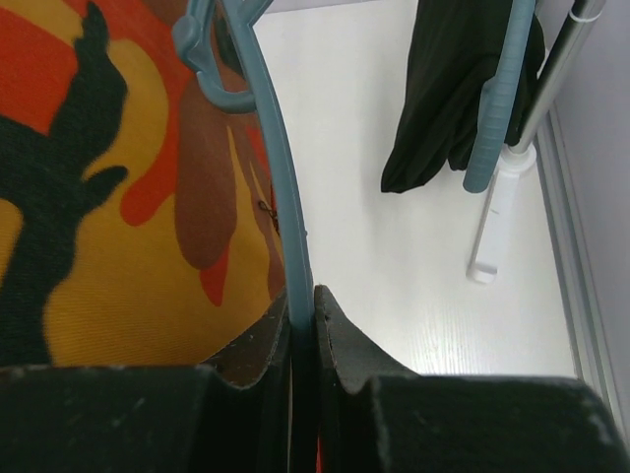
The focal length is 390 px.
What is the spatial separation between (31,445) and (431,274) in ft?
1.729

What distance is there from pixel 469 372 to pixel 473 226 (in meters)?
0.196

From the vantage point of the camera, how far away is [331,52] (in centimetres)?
65.5

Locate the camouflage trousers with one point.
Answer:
(107,217)

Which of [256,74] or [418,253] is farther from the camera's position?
[418,253]

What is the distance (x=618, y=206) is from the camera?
0.461 metres

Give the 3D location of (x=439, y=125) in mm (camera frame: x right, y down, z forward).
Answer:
(113, -104, 350)

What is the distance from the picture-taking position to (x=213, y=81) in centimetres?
12.2

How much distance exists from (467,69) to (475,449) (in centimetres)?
32.8

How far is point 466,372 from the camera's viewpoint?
0.485 metres

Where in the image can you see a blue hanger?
(281,197)

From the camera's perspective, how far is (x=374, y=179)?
0.576m

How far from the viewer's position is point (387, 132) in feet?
1.955

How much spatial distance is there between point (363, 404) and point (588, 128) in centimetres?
63.3

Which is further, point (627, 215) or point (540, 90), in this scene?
point (627, 215)

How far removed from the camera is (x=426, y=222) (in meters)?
0.546

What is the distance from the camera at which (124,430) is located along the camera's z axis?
31 mm

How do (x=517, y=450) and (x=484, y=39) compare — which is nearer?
(x=517, y=450)

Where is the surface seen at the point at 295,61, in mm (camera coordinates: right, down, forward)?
(-33, -306, 660)
